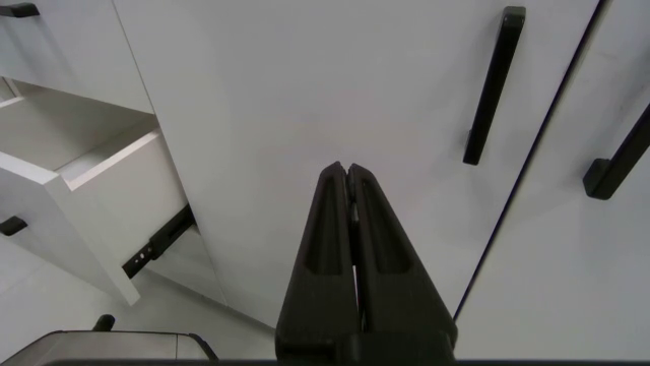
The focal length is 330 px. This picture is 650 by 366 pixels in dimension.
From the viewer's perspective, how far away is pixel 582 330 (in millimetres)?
341

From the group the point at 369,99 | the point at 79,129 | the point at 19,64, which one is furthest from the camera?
the point at 79,129

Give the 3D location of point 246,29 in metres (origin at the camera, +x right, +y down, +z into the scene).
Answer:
(-0.064, -0.133, 0.285)

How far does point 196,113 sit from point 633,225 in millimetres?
419

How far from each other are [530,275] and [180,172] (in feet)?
1.446

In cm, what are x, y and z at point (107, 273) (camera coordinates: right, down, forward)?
(-27.5, 11.7, 42.7)

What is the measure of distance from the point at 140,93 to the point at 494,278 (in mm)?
454

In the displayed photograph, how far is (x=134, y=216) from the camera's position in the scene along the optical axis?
17.68 inches

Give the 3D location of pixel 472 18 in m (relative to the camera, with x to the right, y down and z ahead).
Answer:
(0.100, -0.108, 0.213)

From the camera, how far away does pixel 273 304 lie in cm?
58.5

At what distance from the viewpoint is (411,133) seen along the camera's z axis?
0.280 metres

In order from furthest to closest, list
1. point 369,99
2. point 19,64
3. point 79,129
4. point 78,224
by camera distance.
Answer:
point 79,129 → point 19,64 → point 78,224 → point 369,99

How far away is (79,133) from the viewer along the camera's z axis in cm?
65.1

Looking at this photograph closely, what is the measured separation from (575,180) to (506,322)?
20.8 centimetres

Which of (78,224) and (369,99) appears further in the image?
(78,224)

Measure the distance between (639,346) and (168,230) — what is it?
23.00 inches

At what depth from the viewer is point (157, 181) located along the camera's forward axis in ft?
1.538

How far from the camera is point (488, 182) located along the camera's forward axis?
280 mm

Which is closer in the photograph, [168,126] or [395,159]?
[395,159]

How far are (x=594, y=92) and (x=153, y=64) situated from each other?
0.395 meters

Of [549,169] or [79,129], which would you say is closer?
[549,169]

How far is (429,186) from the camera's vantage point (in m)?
0.305

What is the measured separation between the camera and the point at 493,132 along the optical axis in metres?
0.253
